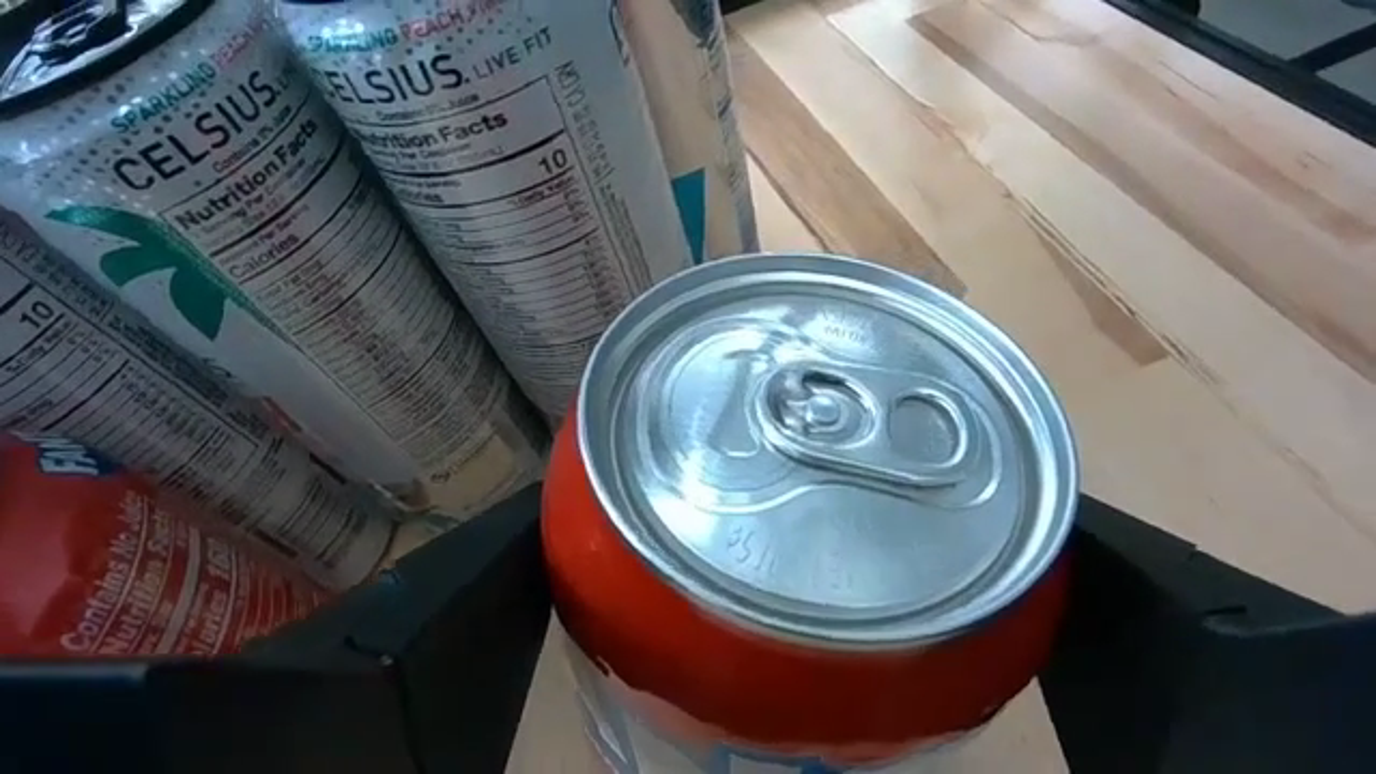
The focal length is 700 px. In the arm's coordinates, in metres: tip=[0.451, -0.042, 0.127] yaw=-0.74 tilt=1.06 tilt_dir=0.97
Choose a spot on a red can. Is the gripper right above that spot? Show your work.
Red can: at (828, 450)
Where the gripper would land: (756, 514)
Error right in the picture ≈ 0.013 m
Error up in the picture ≈ -0.011 m, after correcting for the viewing angle (in raw pixels, the point is above the landing spot)
Picture right, in the arm's axes = (cos(yaw), sin(yaw)) = (cos(-0.74), sin(-0.74)) = (0.738, -0.674)
Picture up, in the arm's axes = (-sin(yaw), cos(yaw)) = (0.674, 0.738)
Move = error right * picture right + error up * picture up = 0.013 * (0.738, -0.674) + (-0.011) * (0.674, 0.738) = (0.002, -0.017) m
Goal = tip + move = (0.451, -0.042) + (0.002, -0.017) = (0.453, -0.059) m
Distance to move = sqrt(0.002^2 + (-0.017)^2) = 0.017 m
Lined up (within 0.02 m)? 0.017 < 0.02, so yes
